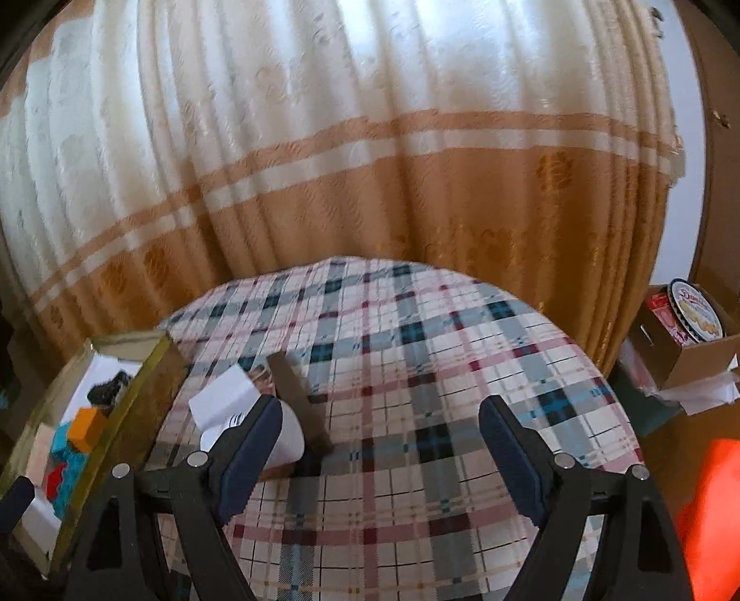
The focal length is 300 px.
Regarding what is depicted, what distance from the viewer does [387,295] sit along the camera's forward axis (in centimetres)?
30.7

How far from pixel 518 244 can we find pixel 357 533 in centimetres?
53.0

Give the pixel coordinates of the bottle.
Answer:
(286,432)

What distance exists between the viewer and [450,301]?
0.27 metres

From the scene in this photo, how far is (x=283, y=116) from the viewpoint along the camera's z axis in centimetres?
35.0

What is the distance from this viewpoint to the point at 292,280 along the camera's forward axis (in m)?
0.38

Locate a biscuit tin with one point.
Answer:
(690, 323)

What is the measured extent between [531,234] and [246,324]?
1.677ft

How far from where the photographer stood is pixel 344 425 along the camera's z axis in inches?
7.46

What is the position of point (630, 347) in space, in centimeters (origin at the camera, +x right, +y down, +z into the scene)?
(70.7, 11.6, 56.9)

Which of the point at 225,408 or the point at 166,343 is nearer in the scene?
the point at 225,408

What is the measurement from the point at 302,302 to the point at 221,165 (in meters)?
0.27

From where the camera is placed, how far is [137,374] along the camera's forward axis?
0.641 ft

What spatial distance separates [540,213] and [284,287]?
488 millimetres

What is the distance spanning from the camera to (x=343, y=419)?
19.4cm

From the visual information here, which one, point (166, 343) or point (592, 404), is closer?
point (592, 404)

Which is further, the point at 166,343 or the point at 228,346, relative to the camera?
the point at 228,346

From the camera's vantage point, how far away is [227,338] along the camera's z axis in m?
0.31

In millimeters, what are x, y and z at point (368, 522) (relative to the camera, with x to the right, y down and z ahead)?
(-2, 118, 126)

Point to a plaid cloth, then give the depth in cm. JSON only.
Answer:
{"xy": [424, 347], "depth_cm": 23.4}
